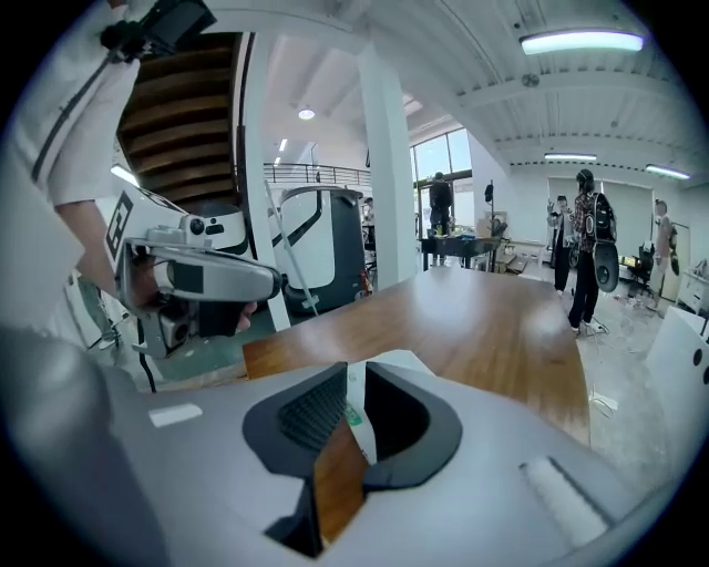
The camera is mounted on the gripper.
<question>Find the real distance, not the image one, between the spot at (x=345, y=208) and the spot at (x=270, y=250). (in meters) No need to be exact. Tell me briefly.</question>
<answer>Estimated: 0.7 m.</answer>
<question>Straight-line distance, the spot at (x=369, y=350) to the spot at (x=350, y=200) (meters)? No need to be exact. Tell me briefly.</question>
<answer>Estimated: 1.3 m.</answer>
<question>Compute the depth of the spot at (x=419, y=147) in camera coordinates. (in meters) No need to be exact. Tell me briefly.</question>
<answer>It's about 5.8 m away.</answer>
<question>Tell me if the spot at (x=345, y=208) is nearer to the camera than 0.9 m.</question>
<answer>No</answer>
